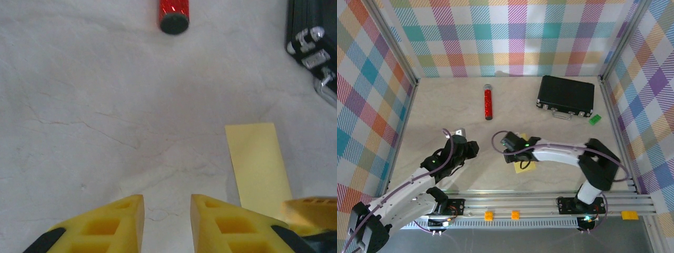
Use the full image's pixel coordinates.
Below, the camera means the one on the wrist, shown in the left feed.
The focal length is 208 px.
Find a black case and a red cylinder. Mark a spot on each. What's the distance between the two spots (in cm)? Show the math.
Black case: pixel (313, 43), depth ≈ 37.7 cm
Red cylinder: pixel (174, 12), depth ≈ 24.8 cm
Offset across the image ≈ 26.4 cm
Depth offset = 37.7 − 24.8 = 12.9 cm
Straight-line distance = √(offset across the image² + depth offset²) = √(26.4² + 12.9²) = 29.4 cm
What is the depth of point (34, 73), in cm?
19.0
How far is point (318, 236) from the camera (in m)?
0.17
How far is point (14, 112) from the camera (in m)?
0.17
